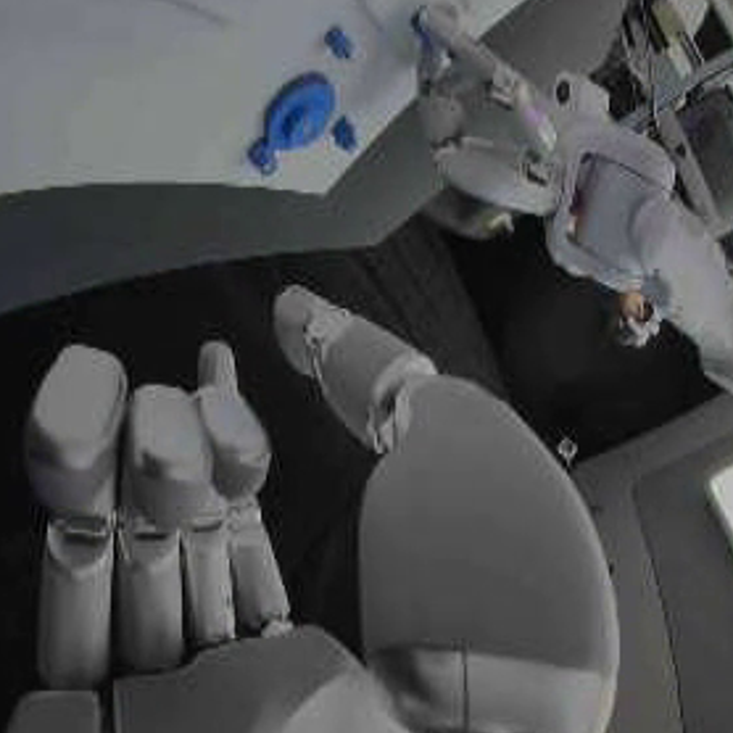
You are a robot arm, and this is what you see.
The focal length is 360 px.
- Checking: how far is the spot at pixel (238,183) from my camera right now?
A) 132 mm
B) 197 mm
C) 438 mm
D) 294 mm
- D)
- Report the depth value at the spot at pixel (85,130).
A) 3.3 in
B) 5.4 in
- B)
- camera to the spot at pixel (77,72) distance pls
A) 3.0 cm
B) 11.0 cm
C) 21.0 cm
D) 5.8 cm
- B)
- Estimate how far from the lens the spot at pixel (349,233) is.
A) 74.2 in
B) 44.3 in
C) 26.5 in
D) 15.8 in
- C)
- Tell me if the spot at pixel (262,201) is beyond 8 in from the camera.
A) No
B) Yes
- B)
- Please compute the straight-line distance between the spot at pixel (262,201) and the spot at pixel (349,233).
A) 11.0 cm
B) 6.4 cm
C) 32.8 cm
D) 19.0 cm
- C)
